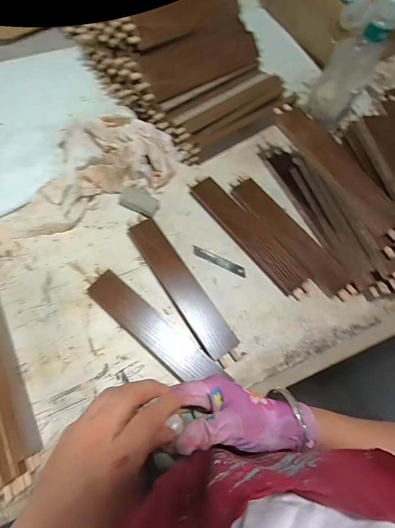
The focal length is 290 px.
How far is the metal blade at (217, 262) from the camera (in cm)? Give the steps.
Opposite edges: (192, 248), (245, 274)
Physical size: about 10.1 cm
Size in pixels = sqrt((245 - 192)^2 + (274 - 248)^2) = 59 px
Depth = focal length * physical size / size in pixels = 290 * 10.1 / 59 = 49.6 cm
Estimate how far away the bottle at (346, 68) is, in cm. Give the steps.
Opposite edges: (381, 21), (320, 125)
Physical size: about 21.2 cm
Size in pixels = sqrt((381 - 320)^2 + (125 - 21)^2) = 121 px
Depth = focal length * physical size / size in pixels = 290 * 21.2 / 121 = 50.8 cm
